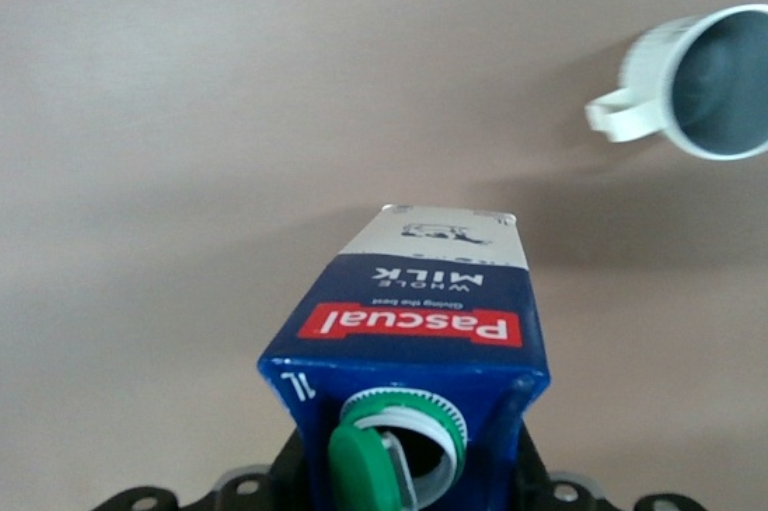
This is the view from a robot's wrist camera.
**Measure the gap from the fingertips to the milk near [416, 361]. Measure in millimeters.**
roughly 58 mm

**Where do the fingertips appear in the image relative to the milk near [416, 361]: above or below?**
below

